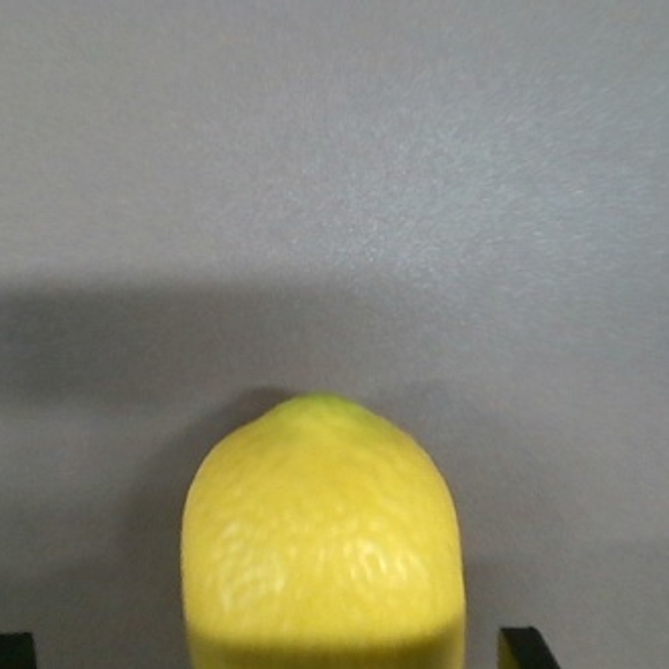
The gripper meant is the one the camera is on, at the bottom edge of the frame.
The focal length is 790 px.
### Does the end effector need a leftward or rightward shift to align with the lemon at x=323, y=576?
right

### Gripper-frame vertical error to the lemon at x=323, y=576, in inches? Roughly is fine.
up: 1 inch

